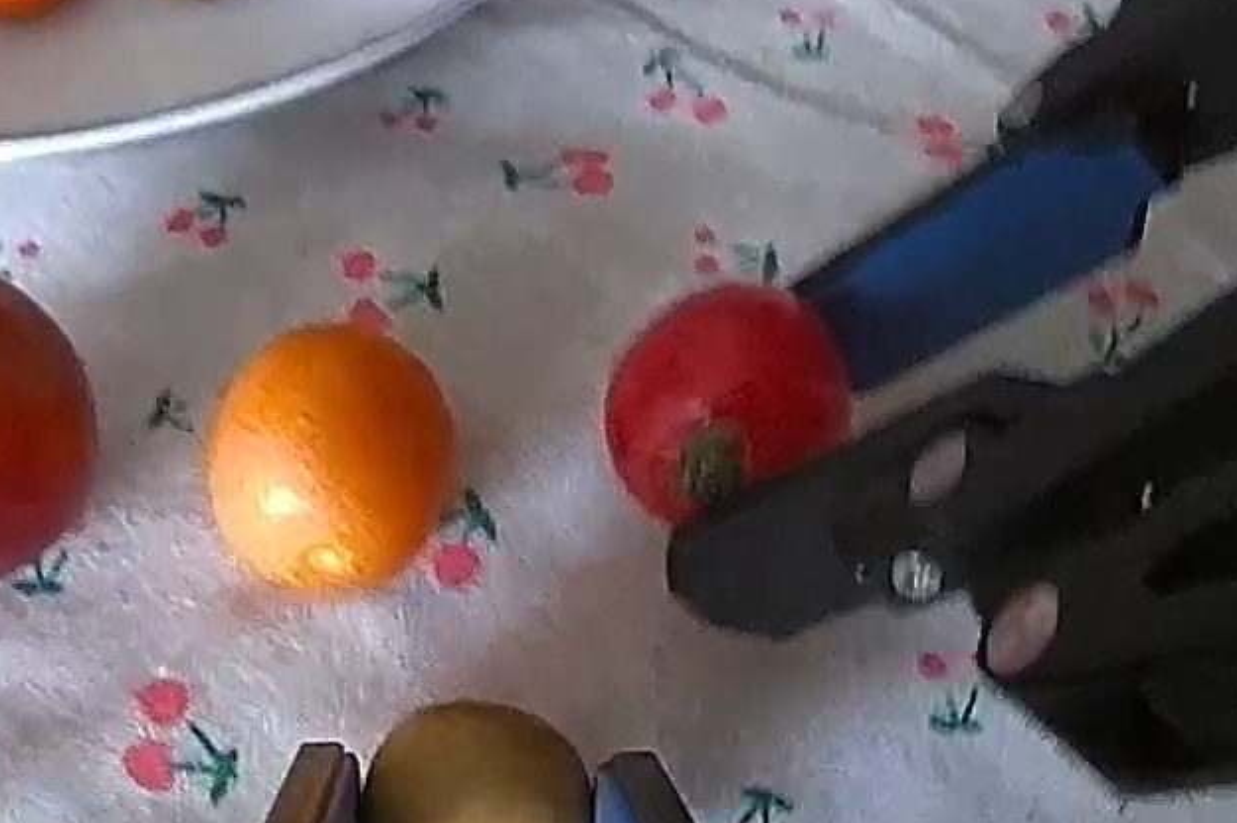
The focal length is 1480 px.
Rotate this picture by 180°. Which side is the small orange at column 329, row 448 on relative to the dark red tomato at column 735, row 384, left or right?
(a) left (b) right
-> b
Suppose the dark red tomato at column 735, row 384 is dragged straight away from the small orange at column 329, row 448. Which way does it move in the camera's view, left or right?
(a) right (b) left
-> a
